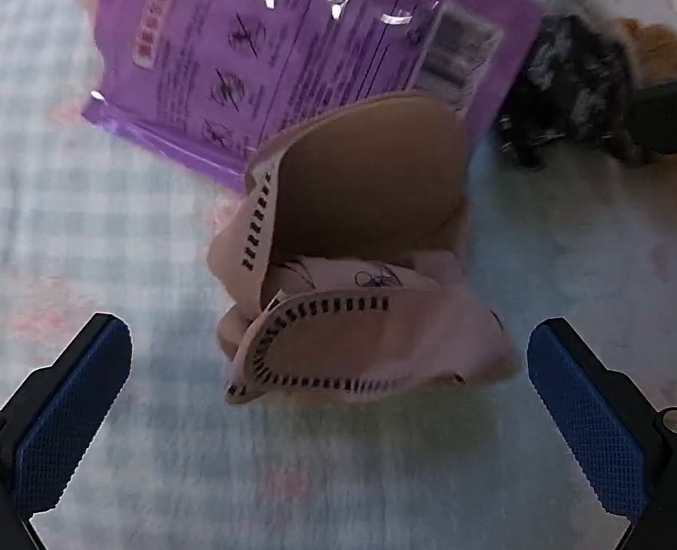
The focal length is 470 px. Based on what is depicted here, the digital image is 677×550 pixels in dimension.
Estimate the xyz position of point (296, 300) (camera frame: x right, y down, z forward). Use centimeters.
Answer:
(-1.1, 0.7, 11.9)

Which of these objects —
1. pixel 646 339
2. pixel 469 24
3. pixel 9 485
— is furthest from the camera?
pixel 646 339

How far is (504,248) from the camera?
0.17m

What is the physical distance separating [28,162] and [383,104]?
149 mm

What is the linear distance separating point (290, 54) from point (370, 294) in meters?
0.08

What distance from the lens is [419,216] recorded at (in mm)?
144

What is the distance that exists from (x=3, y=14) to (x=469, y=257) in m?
0.26

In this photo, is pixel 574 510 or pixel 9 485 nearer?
pixel 9 485

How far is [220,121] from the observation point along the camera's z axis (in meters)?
0.16

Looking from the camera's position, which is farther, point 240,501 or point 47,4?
point 47,4

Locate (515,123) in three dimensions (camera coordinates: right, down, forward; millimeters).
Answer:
(68, -56, 164)

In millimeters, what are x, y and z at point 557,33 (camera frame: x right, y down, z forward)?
(86, -89, 150)

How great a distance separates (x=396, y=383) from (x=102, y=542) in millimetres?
131

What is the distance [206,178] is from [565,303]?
14.6 cm

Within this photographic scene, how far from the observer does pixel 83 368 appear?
8.9 centimetres

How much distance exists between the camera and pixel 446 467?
0.16 meters

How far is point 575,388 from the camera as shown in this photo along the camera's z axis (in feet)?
0.29

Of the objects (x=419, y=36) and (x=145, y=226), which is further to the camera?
(x=145, y=226)

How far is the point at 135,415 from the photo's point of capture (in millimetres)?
155

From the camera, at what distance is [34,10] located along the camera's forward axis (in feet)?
0.57

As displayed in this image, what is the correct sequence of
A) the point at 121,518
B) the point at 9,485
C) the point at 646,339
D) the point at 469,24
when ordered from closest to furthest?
the point at 9,485, the point at 469,24, the point at 121,518, the point at 646,339

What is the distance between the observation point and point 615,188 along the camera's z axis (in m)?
0.18

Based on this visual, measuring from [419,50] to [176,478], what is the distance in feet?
0.55
